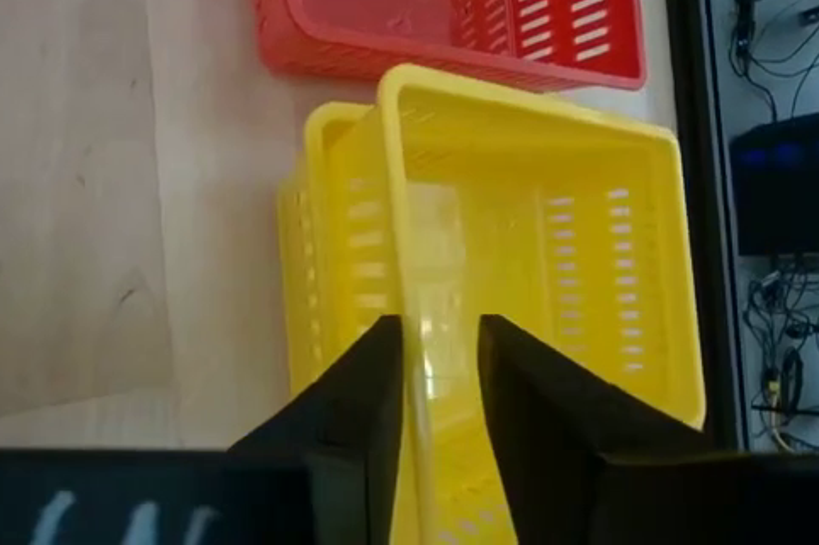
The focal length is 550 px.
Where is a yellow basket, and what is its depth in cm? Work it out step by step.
Position in the image: (480, 199)
Endpoints: (288, 316), (691, 287)
Size in pixels = √((691 - 288)² + (316 - 287)²) = 404 px
Actual size ≈ 14.5 cm
Depth = focal length · actual size / size in pixels = 550 · 14.5 / 404 = 19.7 cm
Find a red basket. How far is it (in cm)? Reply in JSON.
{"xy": [507, 9], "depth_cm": 24.2}
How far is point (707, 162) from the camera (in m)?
0.320
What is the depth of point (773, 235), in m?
2.060
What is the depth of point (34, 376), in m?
0.144
